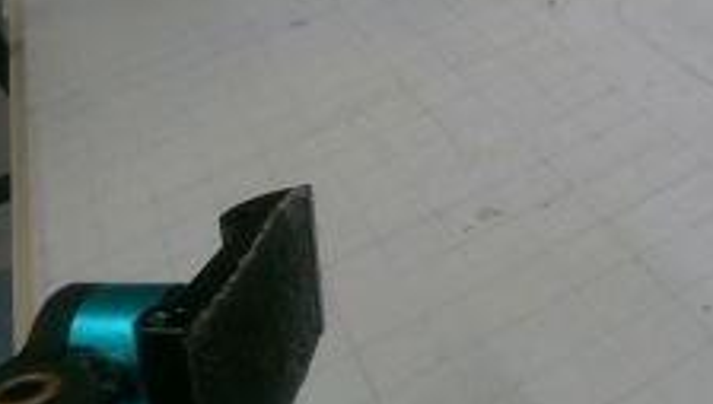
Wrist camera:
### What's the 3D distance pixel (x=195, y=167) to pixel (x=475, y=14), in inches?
6

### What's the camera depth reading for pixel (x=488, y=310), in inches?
9

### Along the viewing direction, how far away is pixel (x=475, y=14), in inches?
14

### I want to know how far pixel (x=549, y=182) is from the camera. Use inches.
10

